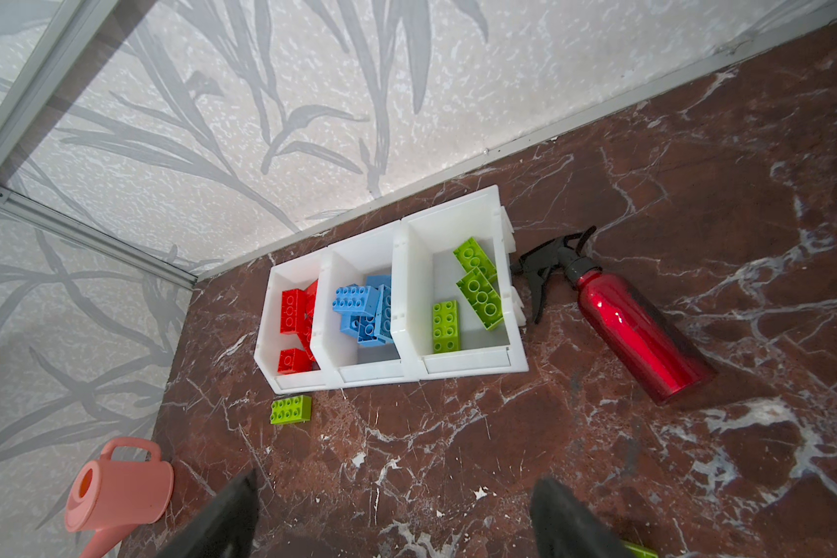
From the viewpoint of someone facing the lens, which side is the lime green lego @ (290, 410) on when compared to the green brick @ (476, 288), left or right? Right
Of the lime green lego @ (290, 410) and the green brick @ (476, 288), how many sit further right in the photo than the green brick @ (476, 288): none or one? None
